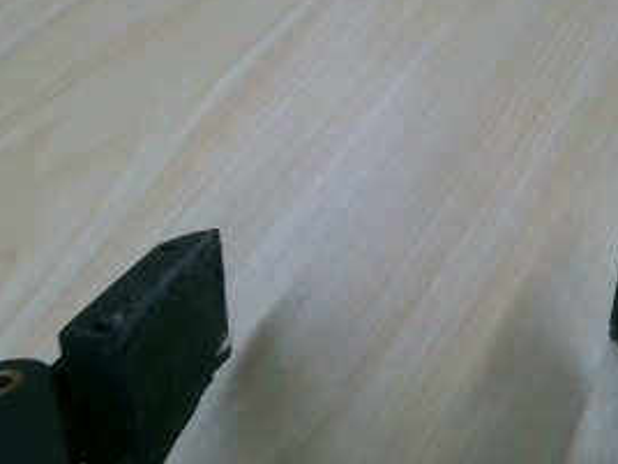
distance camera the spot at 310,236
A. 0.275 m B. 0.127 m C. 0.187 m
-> B
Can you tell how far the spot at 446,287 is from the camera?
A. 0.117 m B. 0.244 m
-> A
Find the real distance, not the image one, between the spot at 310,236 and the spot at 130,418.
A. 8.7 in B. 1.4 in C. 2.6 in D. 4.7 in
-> C
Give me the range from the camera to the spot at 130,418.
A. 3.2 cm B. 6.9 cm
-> B
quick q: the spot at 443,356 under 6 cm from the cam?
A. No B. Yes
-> A
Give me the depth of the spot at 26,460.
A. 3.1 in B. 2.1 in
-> B
